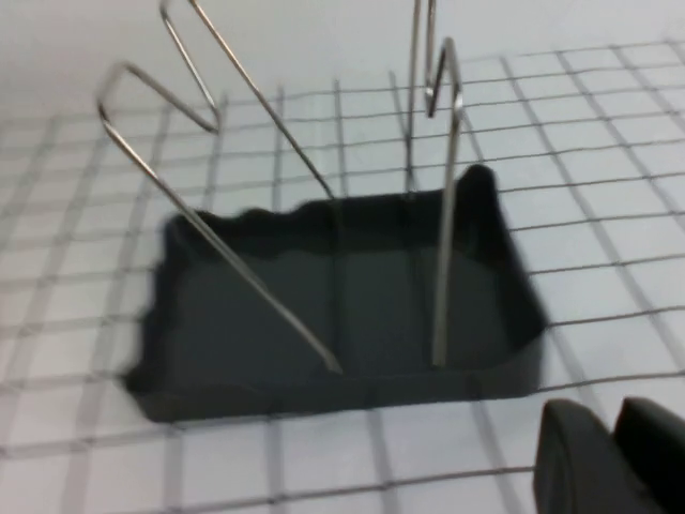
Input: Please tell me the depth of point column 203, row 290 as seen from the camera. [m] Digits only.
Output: 0.381
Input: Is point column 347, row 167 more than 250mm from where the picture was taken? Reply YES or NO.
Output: YES.
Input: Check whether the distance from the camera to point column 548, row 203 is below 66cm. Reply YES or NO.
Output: YES.
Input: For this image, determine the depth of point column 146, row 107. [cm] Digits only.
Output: 55.9
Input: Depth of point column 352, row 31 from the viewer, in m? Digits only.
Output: 0.525
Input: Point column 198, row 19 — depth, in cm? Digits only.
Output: 51.0
